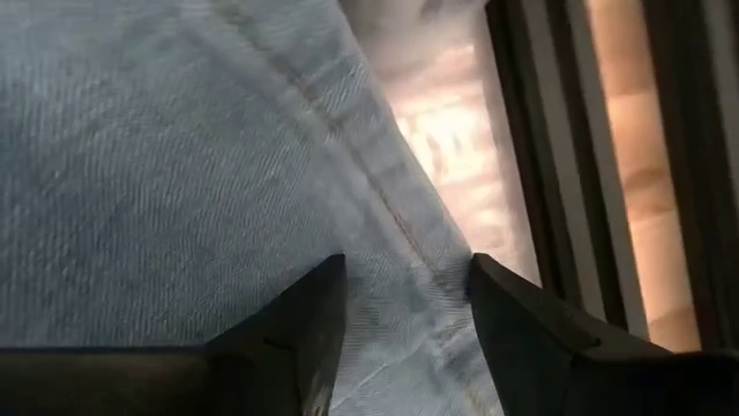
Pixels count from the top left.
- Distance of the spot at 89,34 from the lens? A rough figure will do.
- Estimated at 0.09 metres.
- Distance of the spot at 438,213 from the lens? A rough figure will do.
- Estimated at 0.11 metres.
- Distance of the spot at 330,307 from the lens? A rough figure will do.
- Estimated at 0.08 metres.
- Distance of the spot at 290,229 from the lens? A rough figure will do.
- Estimated at 0.10 metres.
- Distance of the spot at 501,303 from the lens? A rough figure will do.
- Estimated at 0.08 metres.
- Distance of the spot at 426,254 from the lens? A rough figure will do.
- Estimated at 0.11 metres.
